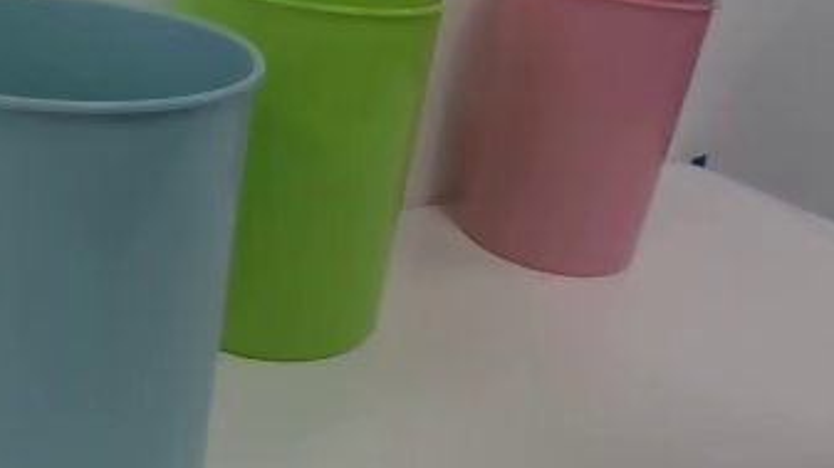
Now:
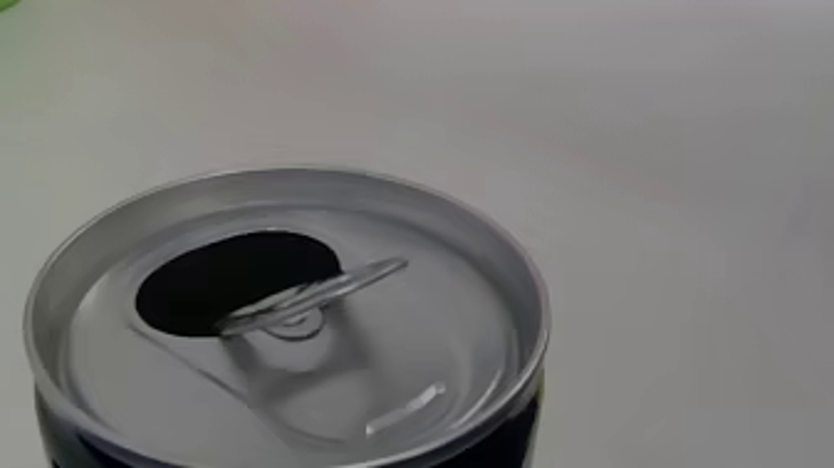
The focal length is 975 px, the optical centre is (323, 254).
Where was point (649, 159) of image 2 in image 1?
out of view
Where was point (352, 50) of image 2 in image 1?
[623, 457]
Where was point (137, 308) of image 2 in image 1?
out of view
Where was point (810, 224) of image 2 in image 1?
out of view
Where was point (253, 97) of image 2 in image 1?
out of view
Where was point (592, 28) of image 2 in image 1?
out of view
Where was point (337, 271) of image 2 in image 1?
out of view
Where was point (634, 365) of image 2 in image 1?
out of view
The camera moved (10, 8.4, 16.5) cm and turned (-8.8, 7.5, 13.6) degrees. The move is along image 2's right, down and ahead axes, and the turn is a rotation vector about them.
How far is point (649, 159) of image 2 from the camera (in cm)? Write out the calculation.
Same point in image 1: out of view, so can't triangulate
Estimated depth ≈ 34.2 cm
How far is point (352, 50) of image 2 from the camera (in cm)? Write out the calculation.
Same point in image 1: (623, 457)
Lens distortion: small
With the camera's turn undone = (623, 457) rotated by (8.8, -7.5, -13.6) degrees = (505, 244)
Parallax in y = 244 - 50 = 194 px
Pixels from centre = 244 - 254 = -10 px
Depth = (focal length * move down - pixels from centre * move ahead) / parallax = (975 * 8.4 - (-10) * 16.5) / 194 = (8190 - (-165)) / 194 = 8355 / 194 = 43.1 cm
